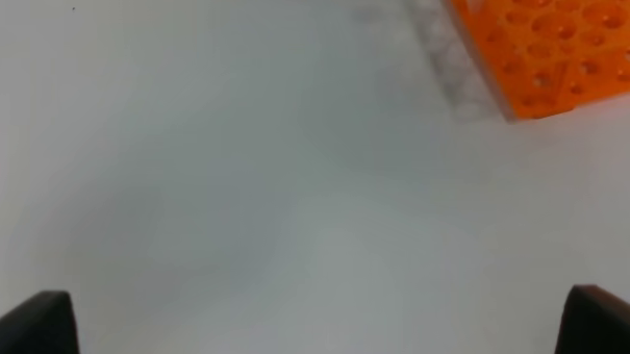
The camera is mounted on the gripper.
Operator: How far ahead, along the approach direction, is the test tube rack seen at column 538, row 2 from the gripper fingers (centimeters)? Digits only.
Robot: 34.2
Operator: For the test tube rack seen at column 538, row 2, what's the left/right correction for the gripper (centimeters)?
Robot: right: 15.9
